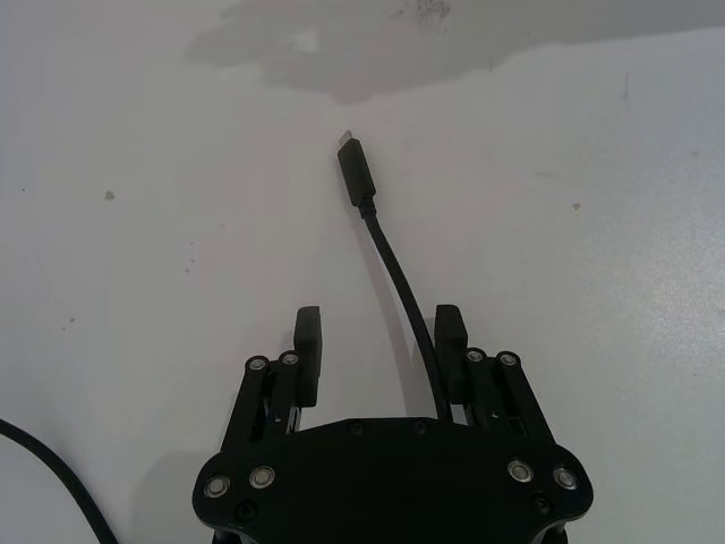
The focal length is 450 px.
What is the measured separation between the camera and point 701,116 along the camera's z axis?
6.91 inches

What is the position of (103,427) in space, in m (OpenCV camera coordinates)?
(-0.126, 0.075, 0.216)

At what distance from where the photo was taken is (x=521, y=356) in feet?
0.568

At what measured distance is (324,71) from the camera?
22.3 cm

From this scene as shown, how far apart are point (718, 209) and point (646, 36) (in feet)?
0.262

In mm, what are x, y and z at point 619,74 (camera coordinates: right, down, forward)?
(109, -84, 187)

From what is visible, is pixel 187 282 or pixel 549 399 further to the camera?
pixel 187 282

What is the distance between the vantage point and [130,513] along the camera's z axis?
20.0 cm

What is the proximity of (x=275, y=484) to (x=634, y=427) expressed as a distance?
133 mm

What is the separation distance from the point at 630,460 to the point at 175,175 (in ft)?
0.785

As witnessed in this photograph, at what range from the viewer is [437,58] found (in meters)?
0.209

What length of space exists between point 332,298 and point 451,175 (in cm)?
7.6

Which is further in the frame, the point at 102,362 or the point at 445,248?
the point at 102,362

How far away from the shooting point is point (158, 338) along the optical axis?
22.2cm

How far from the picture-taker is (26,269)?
0.827ft

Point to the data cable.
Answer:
(357, 173)

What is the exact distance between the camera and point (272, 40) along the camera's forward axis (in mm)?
234
